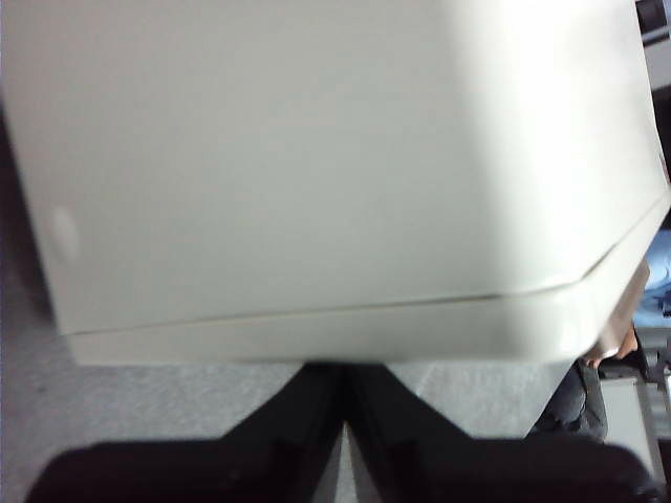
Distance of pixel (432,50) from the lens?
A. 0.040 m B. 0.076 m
B. 0.076 m
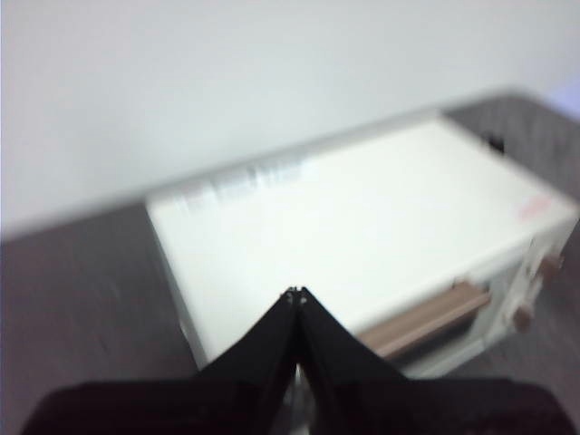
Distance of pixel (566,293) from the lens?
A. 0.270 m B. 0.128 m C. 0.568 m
C. 0.568 m
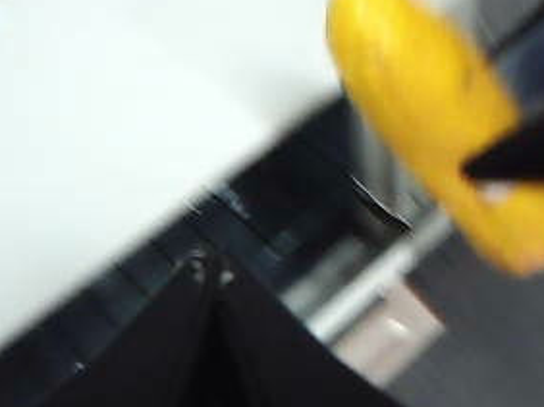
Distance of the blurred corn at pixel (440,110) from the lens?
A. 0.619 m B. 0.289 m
B. 0.289 m
